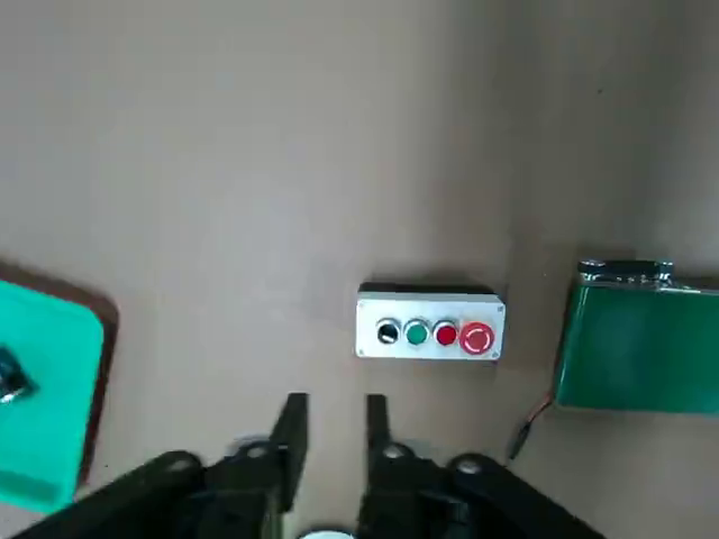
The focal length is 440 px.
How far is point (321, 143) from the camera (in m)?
0.52
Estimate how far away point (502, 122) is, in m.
0.51
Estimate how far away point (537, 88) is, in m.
0.50
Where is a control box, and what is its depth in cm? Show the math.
Location: (430, 326)
Edge pixels: (355, 319), (504, 324)
Size in pixels = √((504 - 355)² + (324 - 319)²) = 149 px
Physical size ≈ 17.2 cm
Distance = focal length · physical size / size in pixels = 440 · 17.2 / 149 = 50.8 cm
